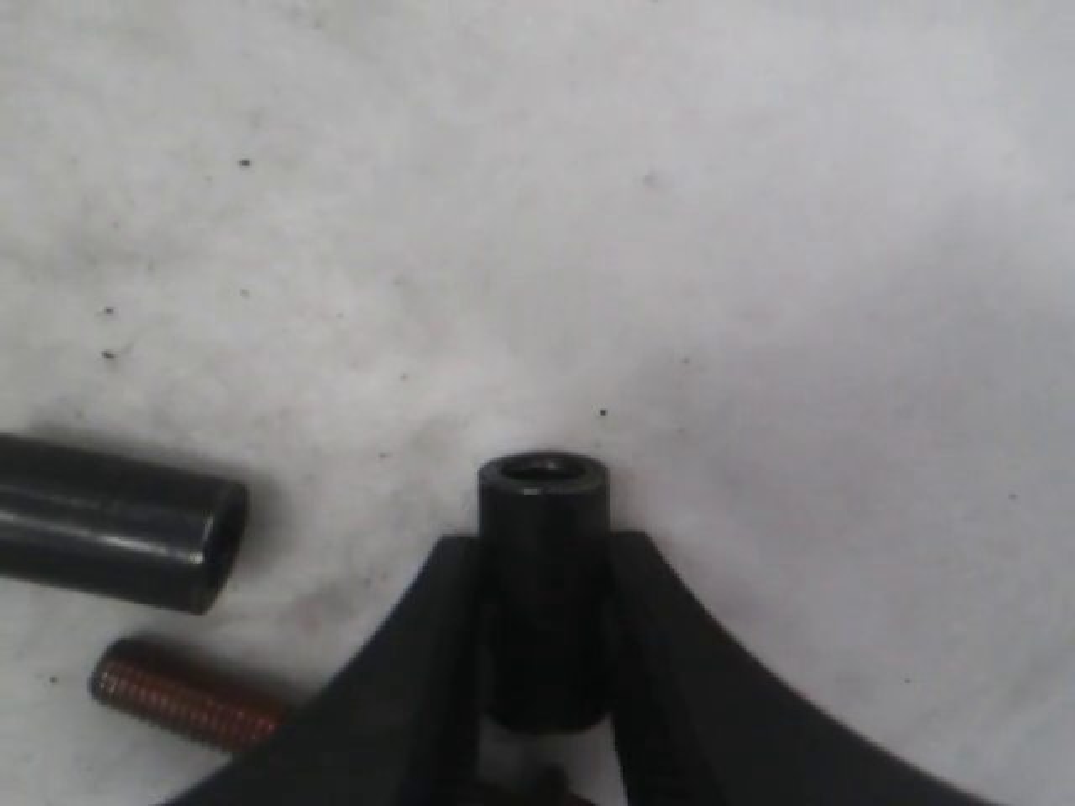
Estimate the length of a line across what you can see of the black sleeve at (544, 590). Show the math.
Real span ~ 3.6 cm
Edge pixels: (542, 452), (548, 732)
Apparent span = sqrt((548 - 542)**2 + (732 - 452)**2) = 280 px
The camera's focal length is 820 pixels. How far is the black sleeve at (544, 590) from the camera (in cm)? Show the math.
Distance = focal length * real span / apparent span = 820 * 3.6 / 280 = 10.5 cm
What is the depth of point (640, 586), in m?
0.097
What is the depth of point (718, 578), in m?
0.126
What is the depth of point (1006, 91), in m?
0.116
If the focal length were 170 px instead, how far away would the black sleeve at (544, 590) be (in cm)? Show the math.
Distance = focal length * real span / apparent span = 170 * 3.6 / 280 = 2.2 cm
